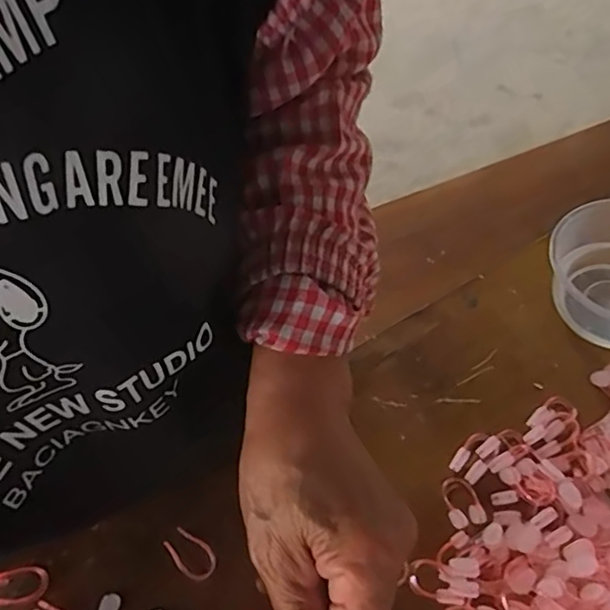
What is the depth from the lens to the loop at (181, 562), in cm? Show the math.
Edges: (176, 530), (215, 570)
True size parallel to the image plane ~ 3.7 cm
Size in the image = sqrt((215 - 176)**2 + (570 - 530)**2) = 56 px
Focal length ~ 590 px
Depth = focal length * true size / size in the image = 590 * 3.7 / 56 = 39.0 cm
